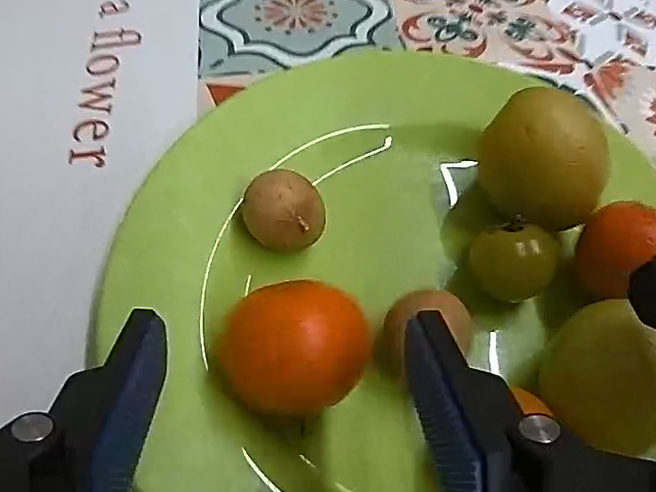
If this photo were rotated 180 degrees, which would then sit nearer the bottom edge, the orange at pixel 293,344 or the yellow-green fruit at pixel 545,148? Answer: the yellow-green fruit
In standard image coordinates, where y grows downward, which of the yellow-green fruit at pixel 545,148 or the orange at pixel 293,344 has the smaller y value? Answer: the yellow-green fruit
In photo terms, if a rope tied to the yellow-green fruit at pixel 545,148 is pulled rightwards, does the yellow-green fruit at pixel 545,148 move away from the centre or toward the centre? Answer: away from the centre
